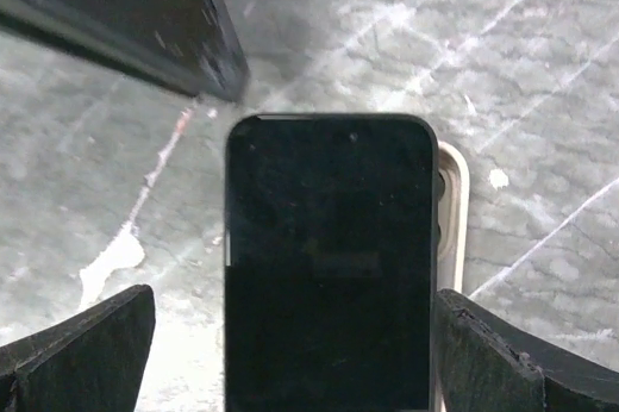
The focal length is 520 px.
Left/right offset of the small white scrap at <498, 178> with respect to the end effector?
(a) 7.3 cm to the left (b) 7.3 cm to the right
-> (b) 7.3 cm to the right
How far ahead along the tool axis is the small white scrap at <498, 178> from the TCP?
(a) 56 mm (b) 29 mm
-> (a) 56 mm
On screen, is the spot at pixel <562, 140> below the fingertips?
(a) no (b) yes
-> (a) no
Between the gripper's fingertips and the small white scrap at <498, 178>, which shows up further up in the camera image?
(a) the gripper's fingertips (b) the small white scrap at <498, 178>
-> (b) the small white scrap at <498, 178>
